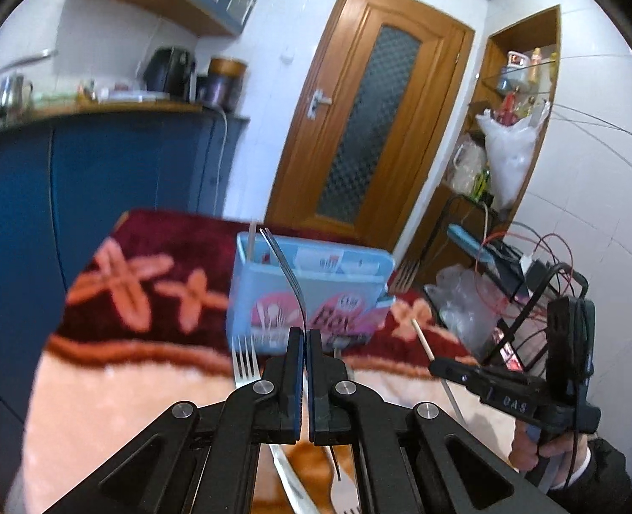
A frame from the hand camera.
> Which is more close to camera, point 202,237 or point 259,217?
point 202,237
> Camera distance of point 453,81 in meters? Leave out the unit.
1.15
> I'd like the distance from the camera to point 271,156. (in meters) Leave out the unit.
1.48
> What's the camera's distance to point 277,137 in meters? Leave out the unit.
1.43
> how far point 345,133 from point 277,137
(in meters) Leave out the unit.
0.40
